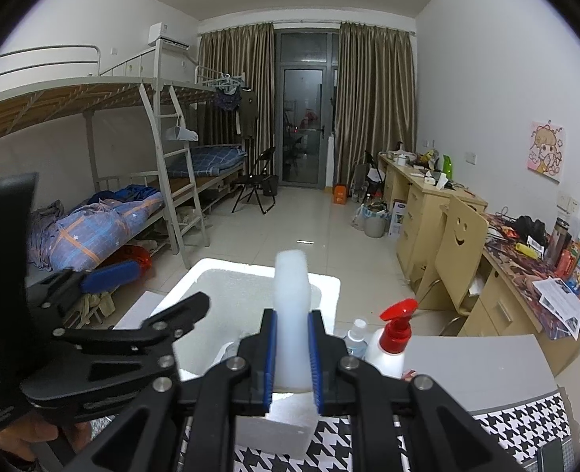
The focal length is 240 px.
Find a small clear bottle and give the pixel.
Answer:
(357,339)

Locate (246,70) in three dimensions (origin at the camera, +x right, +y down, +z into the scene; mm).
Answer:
(-649, -2487, 2980)

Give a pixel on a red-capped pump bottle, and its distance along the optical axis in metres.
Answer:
(390, 349), 0.188 metres

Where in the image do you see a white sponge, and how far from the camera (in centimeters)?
(292,301), 12.3 centimeters

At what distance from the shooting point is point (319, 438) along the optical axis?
0.731ft

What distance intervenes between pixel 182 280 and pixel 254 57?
3808 mm

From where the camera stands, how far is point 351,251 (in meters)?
2.118

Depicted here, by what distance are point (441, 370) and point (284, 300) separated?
358 millimetres

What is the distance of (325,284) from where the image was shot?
259 mm

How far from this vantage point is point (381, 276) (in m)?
1.797

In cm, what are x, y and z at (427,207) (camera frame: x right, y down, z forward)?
(91.7, -20.7, 143.9)

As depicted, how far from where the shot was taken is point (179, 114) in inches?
63.62

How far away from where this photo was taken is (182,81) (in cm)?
285.9

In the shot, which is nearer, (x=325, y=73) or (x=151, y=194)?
(x=151, y=194)

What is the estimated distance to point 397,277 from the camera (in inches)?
70.07

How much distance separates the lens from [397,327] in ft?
0.609

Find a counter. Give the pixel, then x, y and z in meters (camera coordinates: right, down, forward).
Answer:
[331, 460], at (0.050, 0.265, 0.194)

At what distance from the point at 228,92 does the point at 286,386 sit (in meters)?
2.920

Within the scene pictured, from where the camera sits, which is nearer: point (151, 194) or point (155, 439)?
point (155, 439)

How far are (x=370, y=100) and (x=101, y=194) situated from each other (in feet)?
11.372
